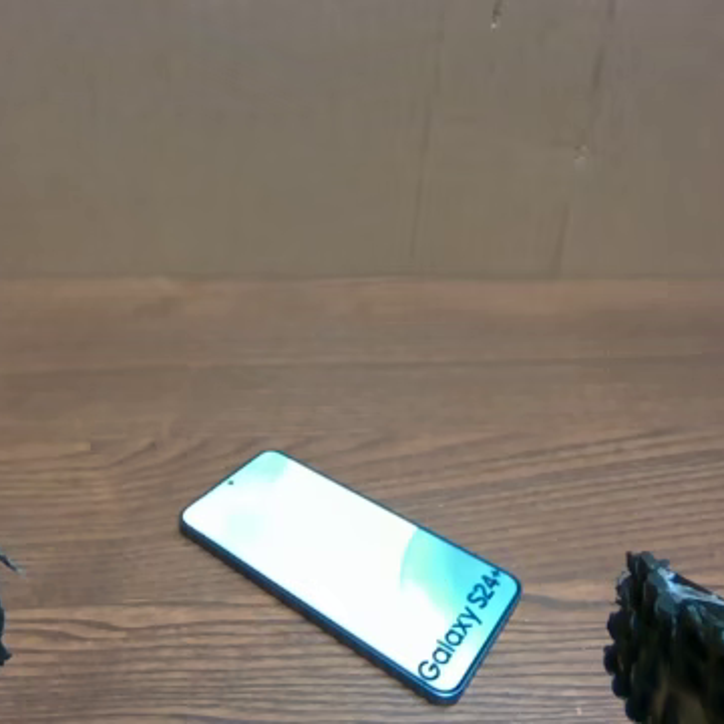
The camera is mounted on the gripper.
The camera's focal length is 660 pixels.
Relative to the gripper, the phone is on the right.
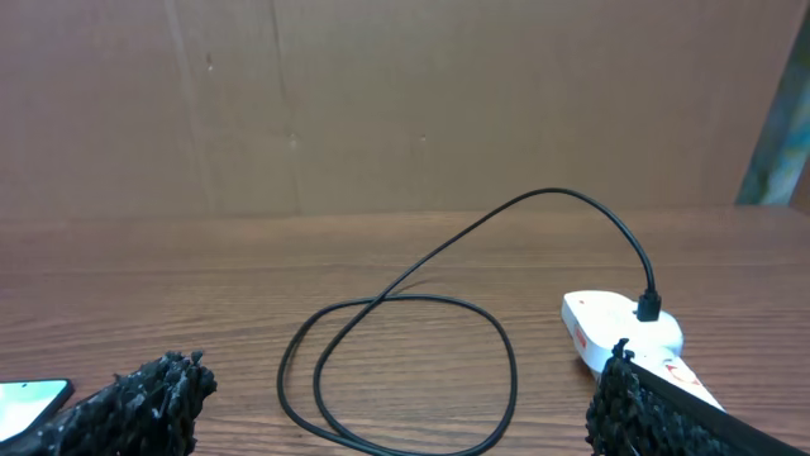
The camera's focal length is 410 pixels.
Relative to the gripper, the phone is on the left.
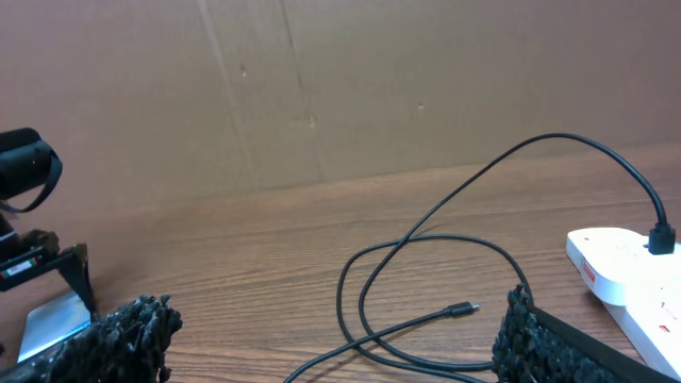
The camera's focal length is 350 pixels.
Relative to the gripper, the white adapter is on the right.
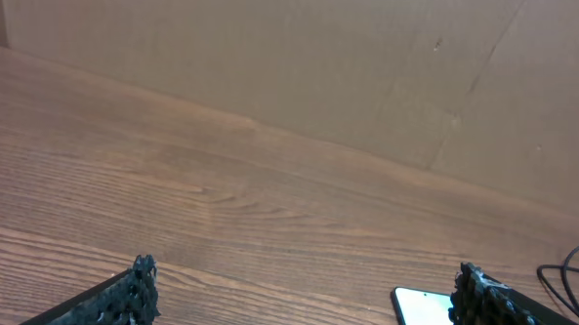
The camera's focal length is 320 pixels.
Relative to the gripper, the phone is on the right.
